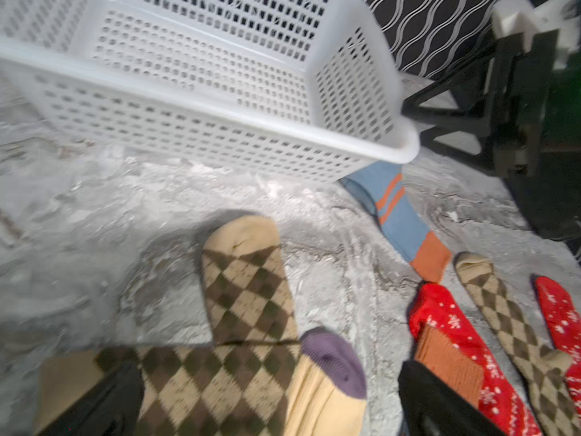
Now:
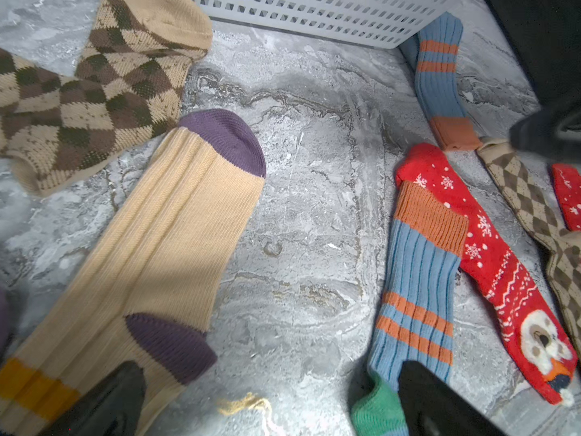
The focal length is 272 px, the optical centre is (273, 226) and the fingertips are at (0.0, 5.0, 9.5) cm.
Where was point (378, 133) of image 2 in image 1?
[370, 270]
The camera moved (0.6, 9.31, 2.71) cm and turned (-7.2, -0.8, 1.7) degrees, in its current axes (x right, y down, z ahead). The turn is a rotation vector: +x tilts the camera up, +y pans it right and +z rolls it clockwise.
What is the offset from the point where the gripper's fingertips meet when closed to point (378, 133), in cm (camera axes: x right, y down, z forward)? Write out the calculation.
Same point in image 1: (370, 270)
Lens distortion: small, but non-square pixels can throw off triangulation
Estimated depth ≈ 28.0 cm
Right of the camera ≈ 10.9 cm
Down from the camera ≈ -8.9 cm
From the fingertips = (right, down, depth) − fingertips = (10.9, -8.9, 28.0) − (0.0, 5.0, 9.5) = (10.9, -13.9, 18.5) cm
Between the fingers? no
